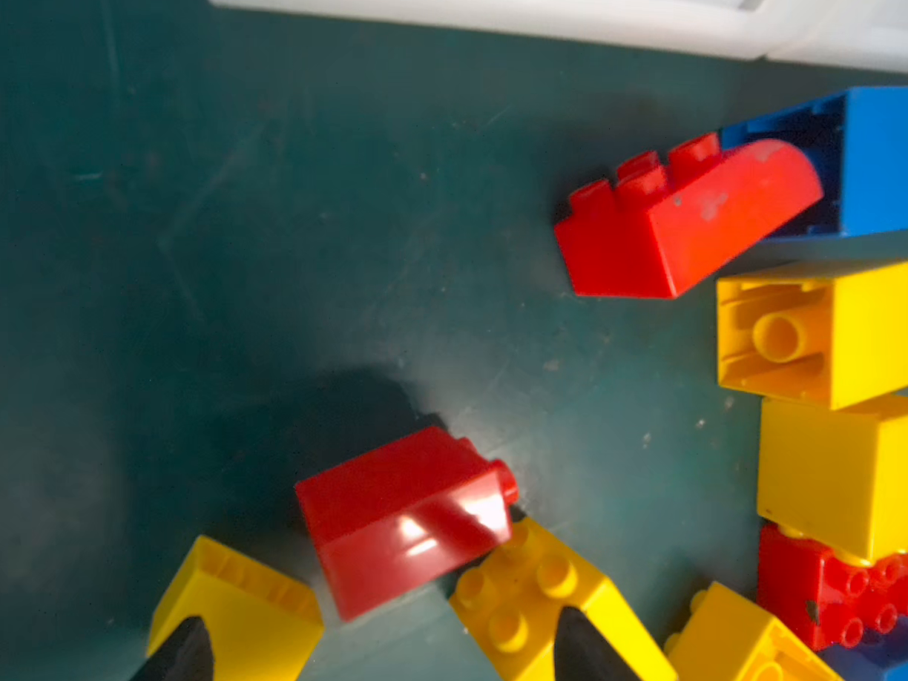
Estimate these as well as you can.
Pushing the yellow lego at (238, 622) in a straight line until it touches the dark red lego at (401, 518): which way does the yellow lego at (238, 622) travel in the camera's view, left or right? right
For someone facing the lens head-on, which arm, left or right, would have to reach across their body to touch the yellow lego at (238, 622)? left
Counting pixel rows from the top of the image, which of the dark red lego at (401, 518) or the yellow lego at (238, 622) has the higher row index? the yellow lego
